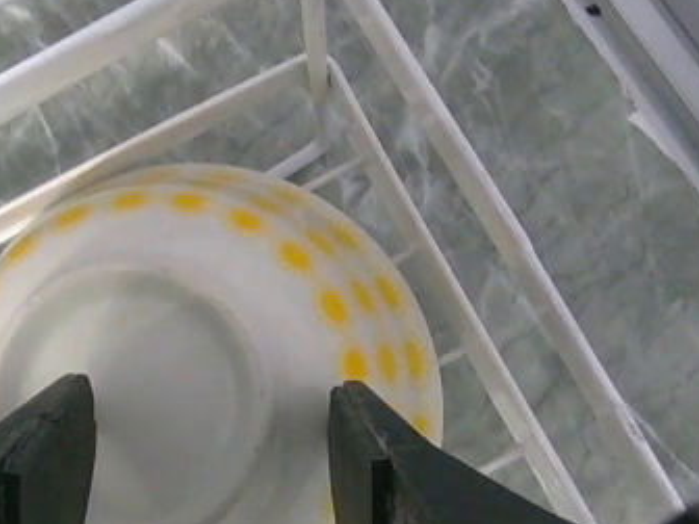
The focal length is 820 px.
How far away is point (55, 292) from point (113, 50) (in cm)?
4.6

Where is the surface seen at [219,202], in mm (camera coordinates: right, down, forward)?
(-26, -12, 160)

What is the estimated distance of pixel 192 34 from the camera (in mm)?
261

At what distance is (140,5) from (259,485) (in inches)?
3.47

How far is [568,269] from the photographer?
250mm

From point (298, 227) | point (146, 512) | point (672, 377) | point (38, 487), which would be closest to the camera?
point (38, 487)

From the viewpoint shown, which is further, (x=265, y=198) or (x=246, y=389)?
(x=265, y=198)

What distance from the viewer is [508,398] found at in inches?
9.40

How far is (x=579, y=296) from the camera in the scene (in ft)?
0.817

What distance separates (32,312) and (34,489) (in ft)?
0.193

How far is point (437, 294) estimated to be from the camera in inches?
9.79

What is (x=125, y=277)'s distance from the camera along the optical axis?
0.147m

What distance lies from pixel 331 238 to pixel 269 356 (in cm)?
3.2

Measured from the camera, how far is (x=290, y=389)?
14.7 centimetres

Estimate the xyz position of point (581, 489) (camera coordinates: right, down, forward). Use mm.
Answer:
(65, 65, 240)

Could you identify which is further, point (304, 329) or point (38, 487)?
point (304, 329)

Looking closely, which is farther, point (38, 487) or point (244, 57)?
point (244, 57)

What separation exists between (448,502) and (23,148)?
21.2 centimetres

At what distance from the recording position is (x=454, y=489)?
9.3 centimetres

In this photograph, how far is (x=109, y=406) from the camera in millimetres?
145

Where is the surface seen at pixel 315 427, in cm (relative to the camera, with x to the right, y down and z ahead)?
(-0.7, 3.0, 14.9)

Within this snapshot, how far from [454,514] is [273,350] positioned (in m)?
0.067

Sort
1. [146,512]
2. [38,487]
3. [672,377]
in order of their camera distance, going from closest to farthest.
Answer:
1. [38,487]
2. [146,512]
3. [672,377]
